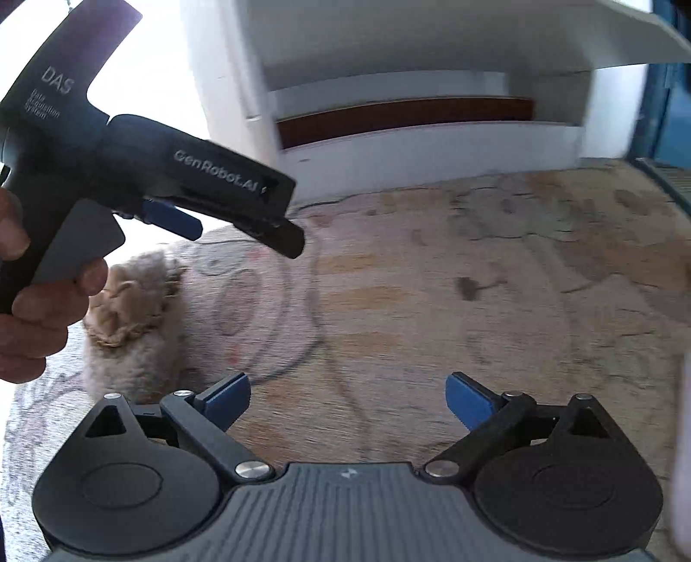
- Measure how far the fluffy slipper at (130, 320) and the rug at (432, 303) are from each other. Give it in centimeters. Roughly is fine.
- 26 cm
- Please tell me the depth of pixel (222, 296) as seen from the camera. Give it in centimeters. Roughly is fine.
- 31 cm
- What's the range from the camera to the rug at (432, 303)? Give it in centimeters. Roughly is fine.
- 28 cm
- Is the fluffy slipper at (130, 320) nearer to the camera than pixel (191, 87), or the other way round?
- the fluffy slipper at (130, 320)
